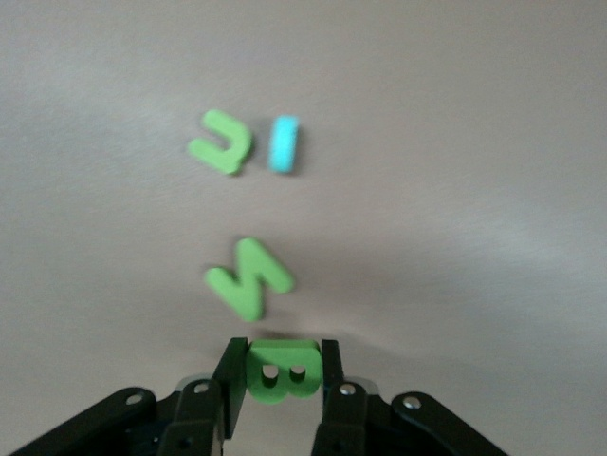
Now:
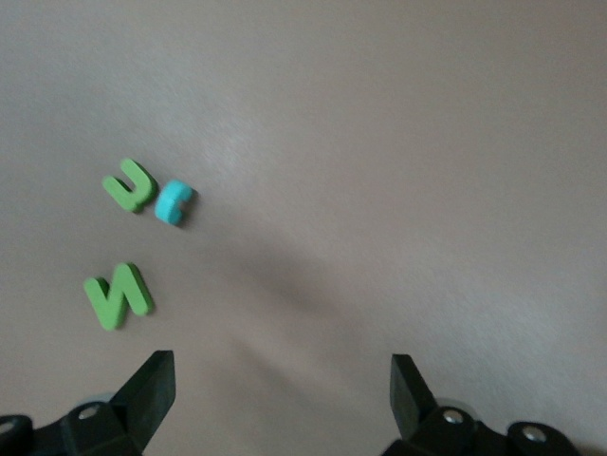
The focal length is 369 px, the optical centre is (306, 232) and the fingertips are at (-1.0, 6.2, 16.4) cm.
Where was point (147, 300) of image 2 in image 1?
[288, 274]
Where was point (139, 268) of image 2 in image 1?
[264, 240]
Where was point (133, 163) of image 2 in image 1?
[219, 114]
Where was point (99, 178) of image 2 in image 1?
[183, 145]
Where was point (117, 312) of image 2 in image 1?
[256, 297]
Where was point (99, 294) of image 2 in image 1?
[228, 284]
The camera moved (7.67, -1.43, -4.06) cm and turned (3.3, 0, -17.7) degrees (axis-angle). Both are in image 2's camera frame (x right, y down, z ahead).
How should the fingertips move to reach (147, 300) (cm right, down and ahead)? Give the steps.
Match in image 1: (288, 274)
Lens distortion: small
With the camera's turn undone = (288, 274) rotated by (-3.3, 0, 17.7) degrees = (273, 288)
Shift in x = 273 - 147 = 126 px
Pixels from centre = 273 - 306 = -33 px
Depth = (focal length * move right - pixels from centre * move ahead) / shift = (369 * 7.67 - (-33) * (-4.06)) / 126 = (2830.23 - 133.98) / 126 = 2696.25 / 126 = 21.4 cm
Right of the camera = (x - centre x) * depth / focal length = (147 - 306) * 21.4 / 369 = -9.2 cm
Down from the camera = (y - centre y) * depth / focal length = (300 - 232) * 21.4 / 369 = 3.9 cm
From the fingertips = (right, down, depth) - fingertips = (-9.2, 3.9, 21.4) - (-1.0, 6.2, 16.4) = (-8.2, -2.3, 5.0) cm
Would the fingertips close on that exact spot? no
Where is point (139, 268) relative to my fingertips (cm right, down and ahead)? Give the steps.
Match in image 1: (264, 240)
Lens distortion: small
With the camera's turn undone = (264, 240) rotated by (-3.3, 0, 17.7) degrees = (260, 248)
Shift in x = 260 - 139 = 121 px
Pixels from centre = 260 - 306 = -46 px
Depth = (focal length * move right - pixels from centre * move ahead) / shift = (369 * 7.67 - (-46) * (-4.06)) / 121 = (2830.23 - 186.76) / 121 = 2643.47 / 121 = 21.8 cm
Right of the camera = (x - centre x) * depth / focal length = (139 - 306) * 21.8 / 369 = -9.9 cm
Down from the camera = (y - centre y) * depth / focal length = (268 - 232) * 21.8 / 369 = 2.1 cm
From the fingertips = (right, down, depth) - fingertips = (-9.9, 2.1, 21.8) - (-1.0, 6.2, 16.4) = (-8.9, -4.1, 5.4) cm
Would the fingertips close on that exact spot? no
